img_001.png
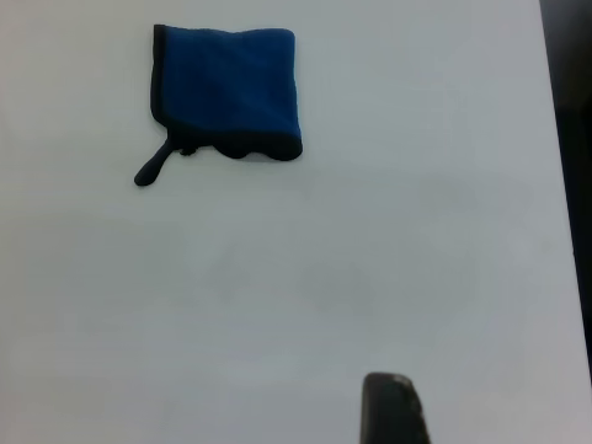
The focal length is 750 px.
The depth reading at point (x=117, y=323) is 0.493 m.
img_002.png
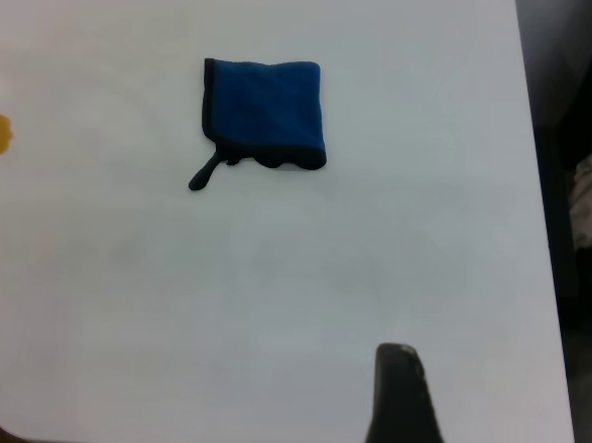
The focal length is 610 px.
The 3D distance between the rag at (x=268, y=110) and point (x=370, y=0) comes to 0.187 m.
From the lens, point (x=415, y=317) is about 0.502 m away.
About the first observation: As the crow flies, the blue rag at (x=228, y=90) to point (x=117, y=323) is 0.198 m.
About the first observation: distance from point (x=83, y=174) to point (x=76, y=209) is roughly 0.029 m
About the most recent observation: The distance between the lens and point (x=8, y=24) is 0.616 m.
